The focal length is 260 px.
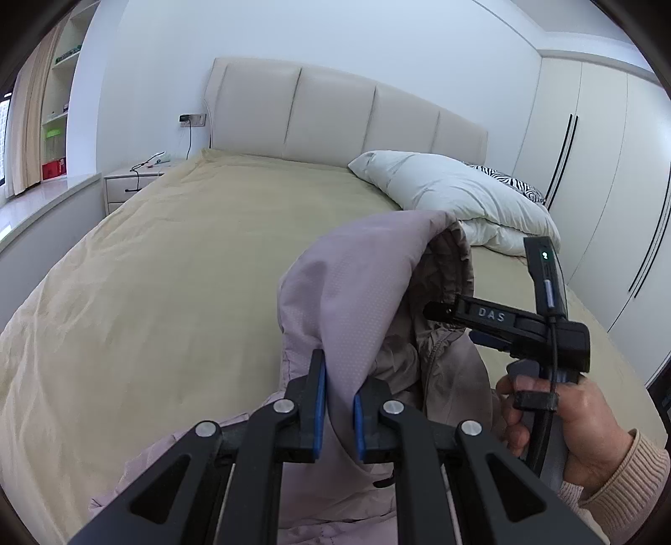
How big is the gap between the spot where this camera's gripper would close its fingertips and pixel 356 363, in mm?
40

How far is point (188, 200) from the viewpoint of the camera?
0.63 m

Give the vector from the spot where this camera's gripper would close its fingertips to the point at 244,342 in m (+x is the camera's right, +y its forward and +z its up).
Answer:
(-0.110, 0.172, -0.031)

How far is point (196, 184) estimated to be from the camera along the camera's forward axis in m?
0.75

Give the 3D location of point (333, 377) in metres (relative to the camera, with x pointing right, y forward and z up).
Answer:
(0.000, 0.092, -0.033)

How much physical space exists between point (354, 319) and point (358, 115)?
1.59 metres

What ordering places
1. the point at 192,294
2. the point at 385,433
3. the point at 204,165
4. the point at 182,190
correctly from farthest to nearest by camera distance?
the point at 204,165 > the point at 182,190 > the point at 192,294 > the point at 385,433

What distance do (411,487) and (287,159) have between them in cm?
165.6

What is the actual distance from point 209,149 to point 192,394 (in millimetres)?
1491

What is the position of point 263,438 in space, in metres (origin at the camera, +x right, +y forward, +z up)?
(-0.019, 0.060, -0.040)

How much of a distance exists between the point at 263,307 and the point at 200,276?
0.12 metres

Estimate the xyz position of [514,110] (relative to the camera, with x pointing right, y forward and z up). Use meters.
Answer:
(1.414, 1.286, 1.395)

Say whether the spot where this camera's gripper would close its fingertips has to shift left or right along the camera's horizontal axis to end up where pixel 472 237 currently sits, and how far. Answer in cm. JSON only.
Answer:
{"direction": "right", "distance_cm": 47.5}

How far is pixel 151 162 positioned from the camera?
1.26m

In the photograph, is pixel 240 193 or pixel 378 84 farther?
pixel 378 84

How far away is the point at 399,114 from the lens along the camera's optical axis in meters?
1.28

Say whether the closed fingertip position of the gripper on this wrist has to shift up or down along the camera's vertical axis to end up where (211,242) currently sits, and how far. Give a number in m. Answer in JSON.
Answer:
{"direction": "up", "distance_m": 0.128}

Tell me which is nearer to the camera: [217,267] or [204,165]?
[217,267]

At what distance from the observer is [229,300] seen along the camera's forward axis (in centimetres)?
35.5

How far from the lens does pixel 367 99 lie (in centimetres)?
123.8

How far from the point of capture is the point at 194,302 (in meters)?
0.33

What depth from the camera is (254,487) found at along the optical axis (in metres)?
0.04

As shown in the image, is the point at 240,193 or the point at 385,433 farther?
the point at 240,193

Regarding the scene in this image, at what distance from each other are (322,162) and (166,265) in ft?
4.29

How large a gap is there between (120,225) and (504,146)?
2291 millimetres

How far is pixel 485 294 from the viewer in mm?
567

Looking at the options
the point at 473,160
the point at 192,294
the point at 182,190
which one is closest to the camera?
the point at 192,294
